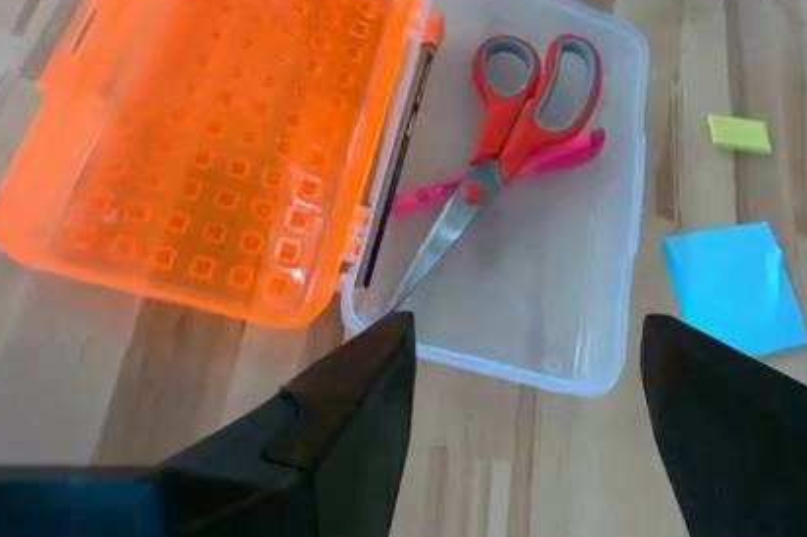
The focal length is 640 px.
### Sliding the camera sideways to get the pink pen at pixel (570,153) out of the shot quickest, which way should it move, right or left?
left

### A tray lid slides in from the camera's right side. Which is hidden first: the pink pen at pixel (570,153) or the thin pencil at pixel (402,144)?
the pink pen

